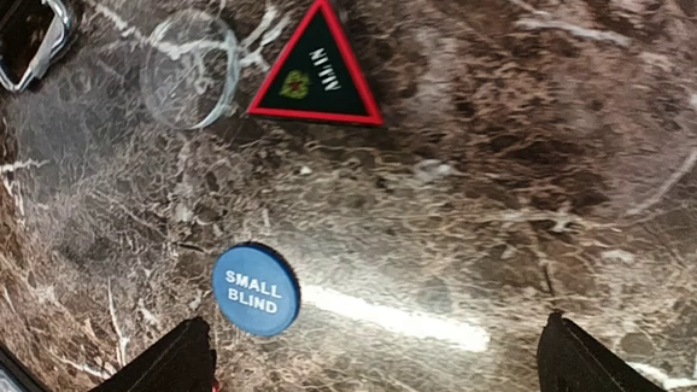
Robot self-check: advance 4cm in gripper direction; still short of the blue button? Reply YES or NO.

YES

Robot self-check: advance 6.3cm in gripper direction; still short of the triangular marker? Reply YES or NO.

YES

Would you say the triangular marker is left or right of the gripper?

left

Tell me which way, left or right, the TCP should go for the blue button.

left

